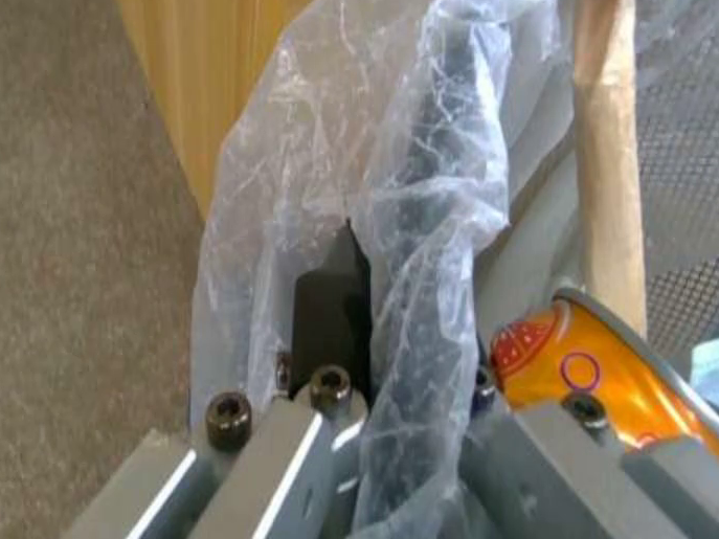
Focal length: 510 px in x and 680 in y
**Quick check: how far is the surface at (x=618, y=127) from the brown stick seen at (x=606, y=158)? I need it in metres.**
Around 0.007 m.

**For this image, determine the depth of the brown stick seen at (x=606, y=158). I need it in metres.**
I'd estimate 0.153 m.

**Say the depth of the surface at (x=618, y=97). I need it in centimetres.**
About 14.8 cm.

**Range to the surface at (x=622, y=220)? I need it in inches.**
Its depth is about 6.2 in.

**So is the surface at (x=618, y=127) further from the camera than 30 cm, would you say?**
No

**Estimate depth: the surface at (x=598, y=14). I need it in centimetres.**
Approximately 14.4 cm.

